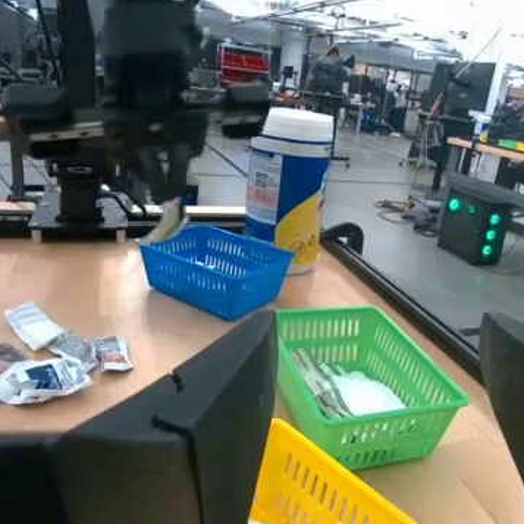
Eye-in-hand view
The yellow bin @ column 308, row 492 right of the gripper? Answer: No.
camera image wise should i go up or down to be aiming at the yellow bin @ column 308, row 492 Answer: down
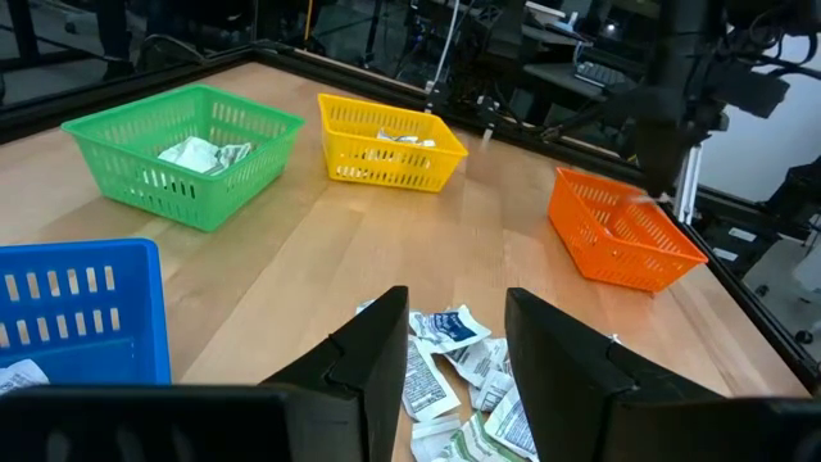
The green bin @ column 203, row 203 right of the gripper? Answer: No.
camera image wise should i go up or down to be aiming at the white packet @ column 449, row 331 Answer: down
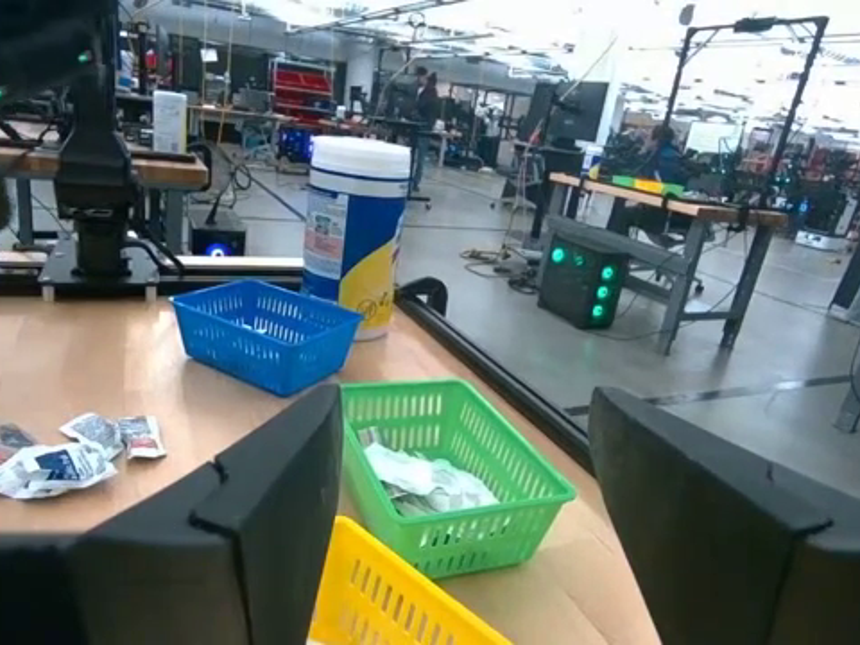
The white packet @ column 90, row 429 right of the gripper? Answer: No.
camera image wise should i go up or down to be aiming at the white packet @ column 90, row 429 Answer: down
